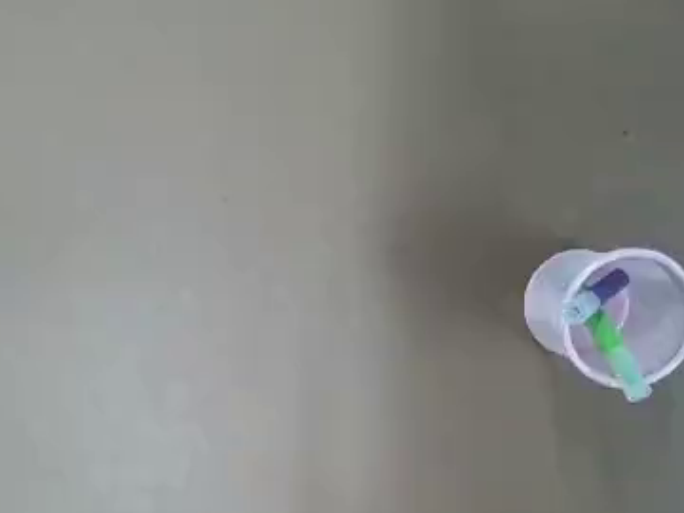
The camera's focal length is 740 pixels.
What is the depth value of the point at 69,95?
~21.2 inches
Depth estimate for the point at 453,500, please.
~22.6 inches
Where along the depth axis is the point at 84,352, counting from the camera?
~21.6 inches
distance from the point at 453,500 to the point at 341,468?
~3.7 inches
